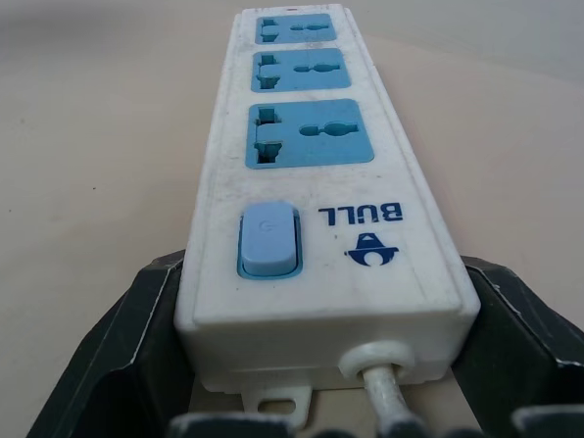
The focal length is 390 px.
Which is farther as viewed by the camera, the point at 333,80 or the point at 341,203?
the point at 333,80

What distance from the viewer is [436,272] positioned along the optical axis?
0.072m

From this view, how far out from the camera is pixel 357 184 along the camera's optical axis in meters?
0.091

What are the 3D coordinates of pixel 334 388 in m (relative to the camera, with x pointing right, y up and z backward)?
(0.010, -0.038, -0.087)

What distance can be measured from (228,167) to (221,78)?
51mm

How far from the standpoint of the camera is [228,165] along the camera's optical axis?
3.88 inches

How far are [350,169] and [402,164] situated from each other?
0.013 meters

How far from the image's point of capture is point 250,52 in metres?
0.146

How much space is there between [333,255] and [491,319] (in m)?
0.030

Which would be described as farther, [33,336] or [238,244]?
[33,336]

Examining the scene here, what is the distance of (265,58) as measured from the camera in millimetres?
143

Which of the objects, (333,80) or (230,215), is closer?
(230,215)

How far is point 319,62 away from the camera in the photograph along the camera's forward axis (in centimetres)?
13.8

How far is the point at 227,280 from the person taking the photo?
0.235ft

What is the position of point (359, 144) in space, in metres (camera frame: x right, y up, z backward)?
(0.018, 0.020, -0.102)

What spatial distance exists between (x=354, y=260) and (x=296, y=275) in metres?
0.012

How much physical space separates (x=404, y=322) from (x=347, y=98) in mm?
76

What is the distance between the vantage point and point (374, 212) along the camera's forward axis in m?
0.084

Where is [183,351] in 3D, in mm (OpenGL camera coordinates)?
(-20, -25, -72)

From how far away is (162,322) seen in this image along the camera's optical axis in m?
0.065

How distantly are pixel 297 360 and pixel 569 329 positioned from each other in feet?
0.154
